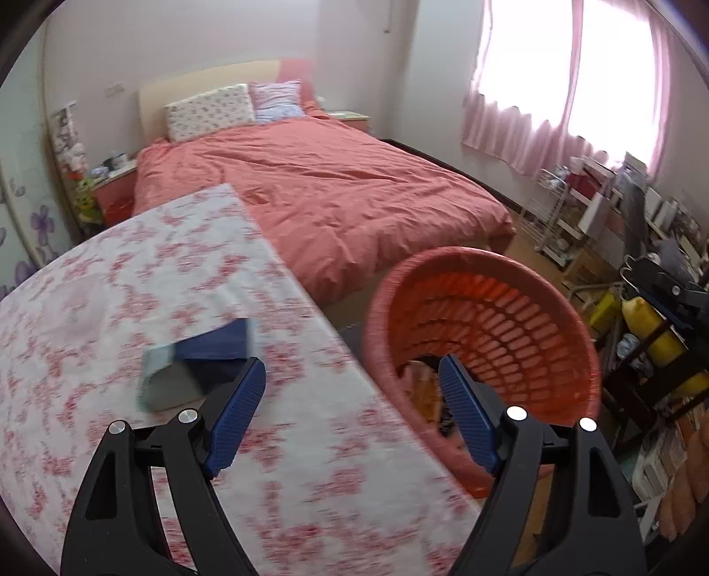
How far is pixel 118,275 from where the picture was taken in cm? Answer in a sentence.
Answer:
Pixel 118,275 sits 24.3 cm from the camera.
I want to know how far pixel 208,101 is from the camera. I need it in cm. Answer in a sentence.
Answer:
Relative to the camera, pixel 208,101 sits at a depth of 145.9 cm.
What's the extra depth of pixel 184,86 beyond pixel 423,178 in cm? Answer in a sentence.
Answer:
The distance from the camera to pixel 184,86 exceeds that to pixel 423,178 by 24.3 cm.
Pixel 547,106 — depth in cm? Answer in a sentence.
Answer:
The z-distance from the camera to pixel 547,106 is 136.2 cm.
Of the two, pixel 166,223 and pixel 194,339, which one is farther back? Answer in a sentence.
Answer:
Of the two, pixel 166,223 and pixel 194,339, the farther is pixel 166,223.
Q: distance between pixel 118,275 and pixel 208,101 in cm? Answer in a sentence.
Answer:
The distance separating pixel 118,275 and pixel 208,101 is roughly 199.5 cm.
